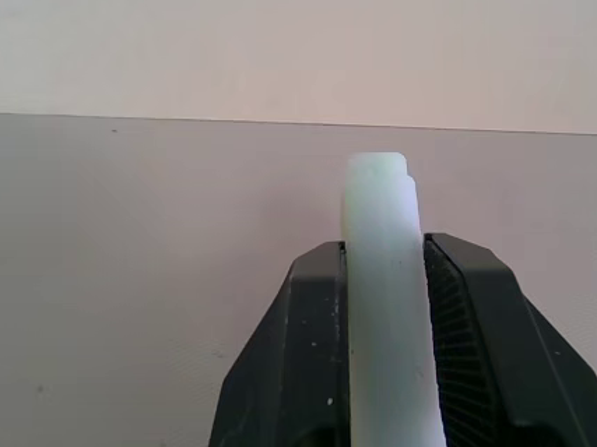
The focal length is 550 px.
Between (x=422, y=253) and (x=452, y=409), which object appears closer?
(x=452, y=409)

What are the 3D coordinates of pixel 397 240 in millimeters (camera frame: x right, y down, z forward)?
(17, 3, 96)

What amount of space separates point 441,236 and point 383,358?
0.073 ft

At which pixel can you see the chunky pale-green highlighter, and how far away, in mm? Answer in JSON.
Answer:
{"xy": [389, 352], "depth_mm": 86}

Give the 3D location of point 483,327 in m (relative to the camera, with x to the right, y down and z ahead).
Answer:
(0.022, 0.012, 0.064)

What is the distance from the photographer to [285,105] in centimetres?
22.4

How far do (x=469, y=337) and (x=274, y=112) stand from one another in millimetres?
173

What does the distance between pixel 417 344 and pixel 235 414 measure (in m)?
0.035

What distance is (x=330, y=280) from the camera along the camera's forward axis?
7.7 cm

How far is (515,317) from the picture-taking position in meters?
0.065

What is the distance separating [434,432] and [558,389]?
1.04 inches

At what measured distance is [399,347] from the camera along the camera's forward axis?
0.281ft

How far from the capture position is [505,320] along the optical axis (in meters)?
0.065

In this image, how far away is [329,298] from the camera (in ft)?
0.237

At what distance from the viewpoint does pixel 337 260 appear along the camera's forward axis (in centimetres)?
8.6

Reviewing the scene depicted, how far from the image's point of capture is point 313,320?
0.224ft
